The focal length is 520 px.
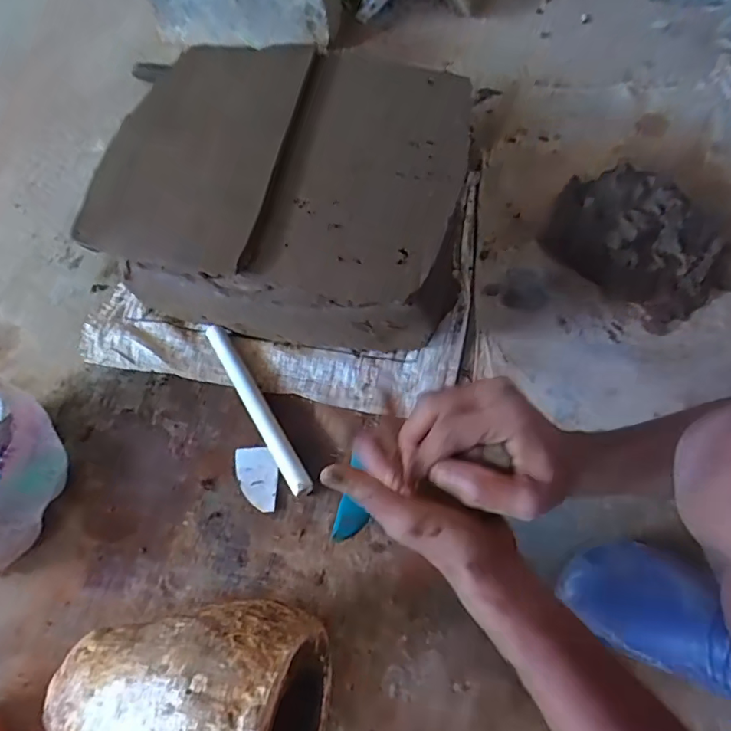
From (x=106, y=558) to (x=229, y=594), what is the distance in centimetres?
15.2

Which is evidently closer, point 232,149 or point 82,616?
point 82,616

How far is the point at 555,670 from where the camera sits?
0.310 meters

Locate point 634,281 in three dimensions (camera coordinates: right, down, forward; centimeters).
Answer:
(36.3, -11.3, 69.9)

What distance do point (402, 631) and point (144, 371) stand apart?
47.1 centimetres

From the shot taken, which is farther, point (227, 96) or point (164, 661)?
point (227, 96)

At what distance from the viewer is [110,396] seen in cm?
70.5

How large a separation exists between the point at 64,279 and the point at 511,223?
27.00 inches

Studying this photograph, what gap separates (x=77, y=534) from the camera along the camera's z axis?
0.615 m

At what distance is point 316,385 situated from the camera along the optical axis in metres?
0.688

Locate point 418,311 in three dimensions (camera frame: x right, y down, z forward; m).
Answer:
(0.060, -0.061, 0.585)

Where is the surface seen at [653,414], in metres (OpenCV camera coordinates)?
(0.358, 0.061, 0.644)

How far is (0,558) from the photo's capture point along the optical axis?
54.2 centimetres

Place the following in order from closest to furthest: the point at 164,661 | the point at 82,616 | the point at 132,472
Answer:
the point at 164,661, the point at 82,616, the point at 132,472

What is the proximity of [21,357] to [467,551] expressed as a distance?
2.333ft

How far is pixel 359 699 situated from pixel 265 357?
412mm

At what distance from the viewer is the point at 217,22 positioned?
1028 mm

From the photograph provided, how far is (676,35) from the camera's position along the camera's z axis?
2.976ft

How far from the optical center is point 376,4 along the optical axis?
1.084 m

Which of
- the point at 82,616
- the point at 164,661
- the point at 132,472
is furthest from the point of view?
the point at 132,472

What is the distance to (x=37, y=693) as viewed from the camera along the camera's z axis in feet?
1.781

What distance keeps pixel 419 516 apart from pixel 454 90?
1.920 ft
